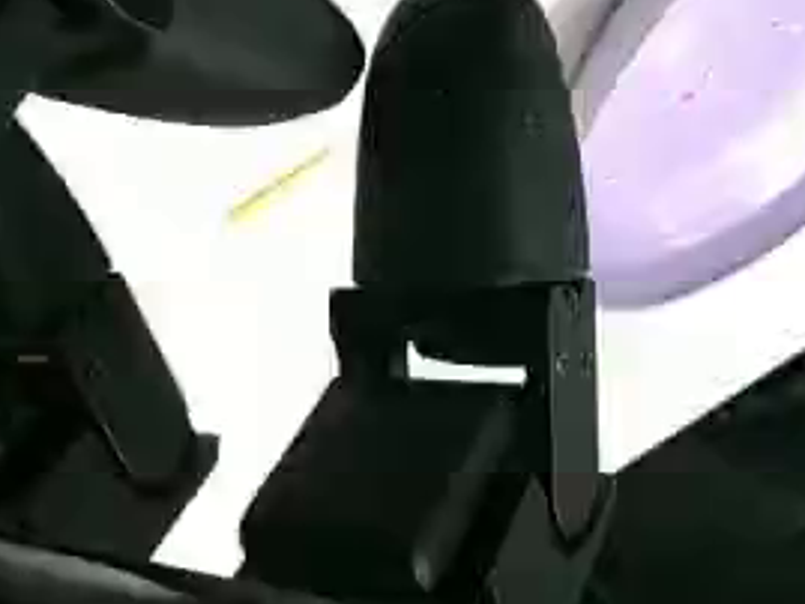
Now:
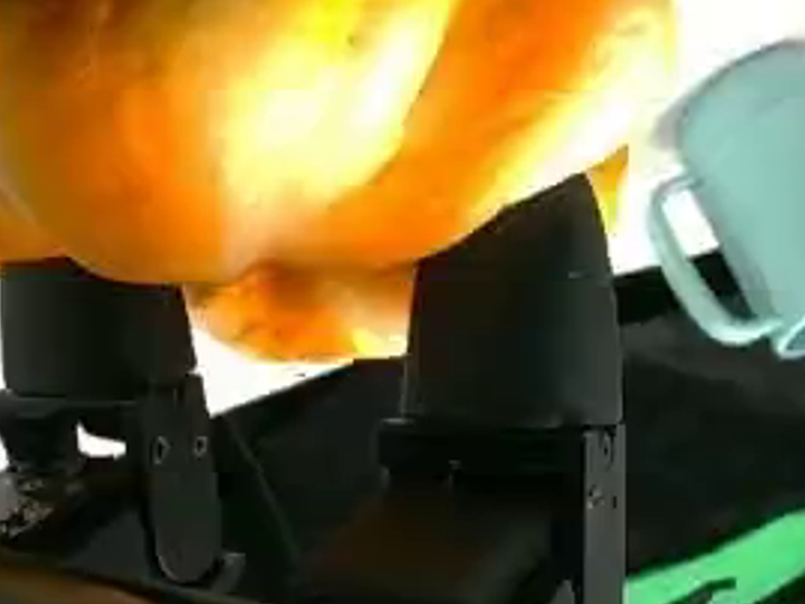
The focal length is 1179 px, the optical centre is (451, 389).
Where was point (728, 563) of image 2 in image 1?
out of view
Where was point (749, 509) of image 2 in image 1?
out of view
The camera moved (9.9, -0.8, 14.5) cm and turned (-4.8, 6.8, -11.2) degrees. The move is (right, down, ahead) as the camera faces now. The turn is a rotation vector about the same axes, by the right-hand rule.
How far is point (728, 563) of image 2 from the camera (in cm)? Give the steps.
Match in image 1: out of view, so can't triangulate
Estimated depth ≈ 98.0 cm
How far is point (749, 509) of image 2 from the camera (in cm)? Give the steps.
Match in image 1: out of view, so can't triangulate
Estimated depth ≈ 89.9 cm
